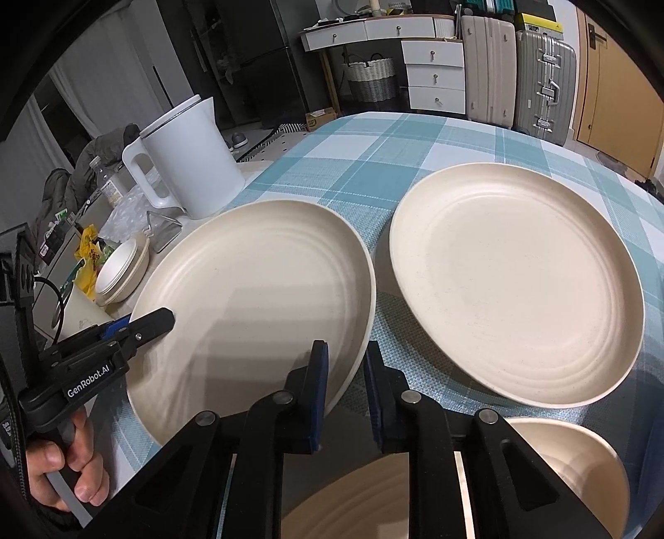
In this image, the depth of the point at x=135, y=210 is roughly 0.476 metres.
Between the point at x=405, y=382 and the point at x=173, y=260, the one that lies farther from the camera is the point at x=173, y=260.
The image puts the point at x=243, y=336 at a depth of 0.160 metres.
The depth of the point at x=143, y=200 exceeds that of the point at x=129, y=346 by 0.370 metres.
The actual distance between the point at x=135, y=210 and the point at x=405, y=382 is close to 0.728 metres.
The distance from the camera to the point at x=290, y=111 is 1.740 metres.
The point at x=290, y=111 and the point at x=143, y=200 sit about 1.767 metres from each other.
A string stretched from the point at x=129, y=346 to the point at x=243, y=336 would measure 0.083 metres.
